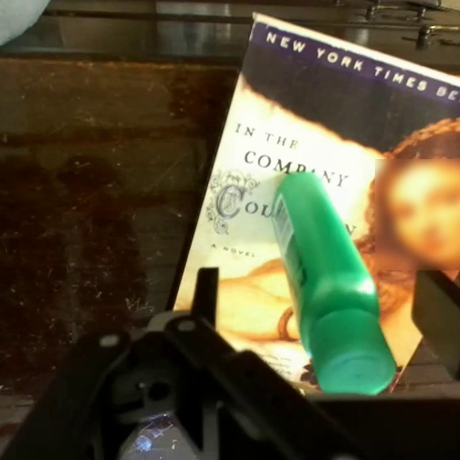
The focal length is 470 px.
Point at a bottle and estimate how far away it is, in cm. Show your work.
Pixel: (329, 255)
Opposite edges: (292, 294), (370, 275)
Size in the image = sqrt((370 - 292)^2 + (294 - 275)^2) = 80 px
Real size: about 2.5 cm
Depth = focal length * real size / size in the image = 470 * 2.5 / 80 = 14.7 cm
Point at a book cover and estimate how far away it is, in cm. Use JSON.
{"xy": [262, 102], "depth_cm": 18.7}
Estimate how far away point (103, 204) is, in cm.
23.4
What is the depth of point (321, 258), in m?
0.149
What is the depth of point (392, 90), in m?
0.185
